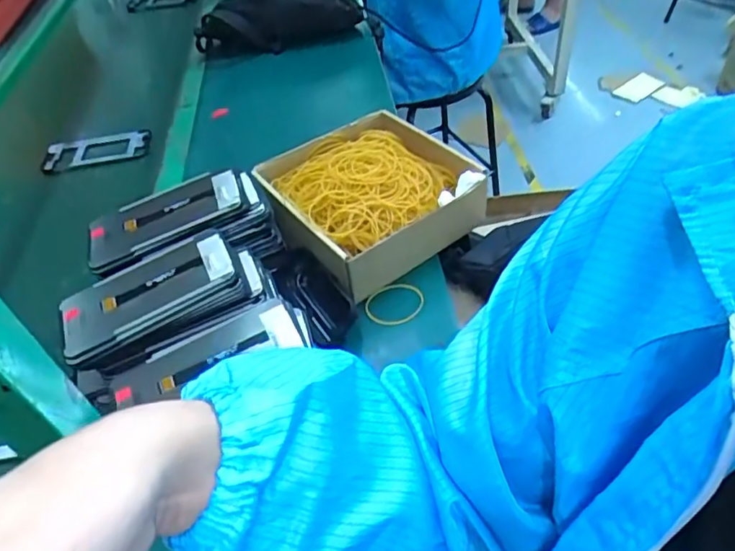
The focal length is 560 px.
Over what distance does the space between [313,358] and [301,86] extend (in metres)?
0.78

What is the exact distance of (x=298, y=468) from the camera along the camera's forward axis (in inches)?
9.93

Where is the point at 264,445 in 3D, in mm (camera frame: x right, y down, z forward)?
(-43, 70, 232)

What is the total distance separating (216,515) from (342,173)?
1.398ft

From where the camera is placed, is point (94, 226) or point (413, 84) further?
point (413, 84)

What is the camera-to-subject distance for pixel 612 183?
10.45 inches

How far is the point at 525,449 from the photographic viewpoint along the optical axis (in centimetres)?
30.6

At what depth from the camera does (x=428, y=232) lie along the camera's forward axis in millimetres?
572

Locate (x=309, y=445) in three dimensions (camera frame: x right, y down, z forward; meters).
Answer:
(-0.026, 0.077, 0.254)

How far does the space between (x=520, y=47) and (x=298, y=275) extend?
242.8cm

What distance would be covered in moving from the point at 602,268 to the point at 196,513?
0.21 meters

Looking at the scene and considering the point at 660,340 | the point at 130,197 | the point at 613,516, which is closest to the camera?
the point at 660,340

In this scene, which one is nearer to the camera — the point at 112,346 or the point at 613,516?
the point at 613,516

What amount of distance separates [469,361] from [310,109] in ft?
2.69

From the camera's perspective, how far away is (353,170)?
604 millimetres

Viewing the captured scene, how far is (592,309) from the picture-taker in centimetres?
25.9

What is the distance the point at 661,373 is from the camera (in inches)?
8.99

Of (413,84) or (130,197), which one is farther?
(413,84)

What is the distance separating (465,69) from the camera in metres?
1.49

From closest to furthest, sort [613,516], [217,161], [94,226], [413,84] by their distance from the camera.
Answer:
[613,516], [94,226], [217,161], [413,84]

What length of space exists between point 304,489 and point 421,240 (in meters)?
0.36

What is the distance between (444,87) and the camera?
151.0 centimetres

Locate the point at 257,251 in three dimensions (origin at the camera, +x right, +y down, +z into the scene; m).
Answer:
(-0.113, -0.025, 0.573)
